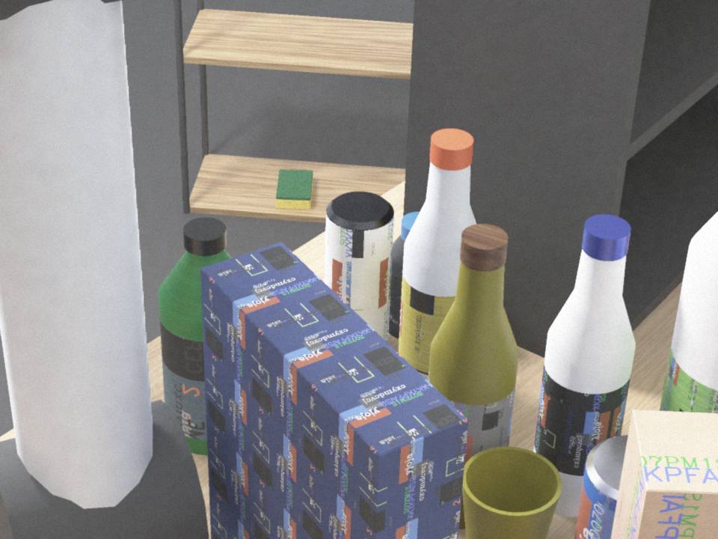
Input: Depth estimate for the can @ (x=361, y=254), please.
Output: It's 1186 millimeters away.
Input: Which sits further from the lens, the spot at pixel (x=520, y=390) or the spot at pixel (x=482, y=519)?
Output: The spot at pixel (x=520, y=390) is deeper.
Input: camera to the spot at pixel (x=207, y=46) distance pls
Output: The depth is 2438 millimeters.
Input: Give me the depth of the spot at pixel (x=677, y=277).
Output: The depth is 1340 millimeters.
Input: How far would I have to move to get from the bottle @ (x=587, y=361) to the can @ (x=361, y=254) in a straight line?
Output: About 230 millimeters apart.
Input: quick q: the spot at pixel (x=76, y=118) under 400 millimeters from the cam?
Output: no
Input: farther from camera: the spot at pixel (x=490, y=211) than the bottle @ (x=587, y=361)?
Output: yes
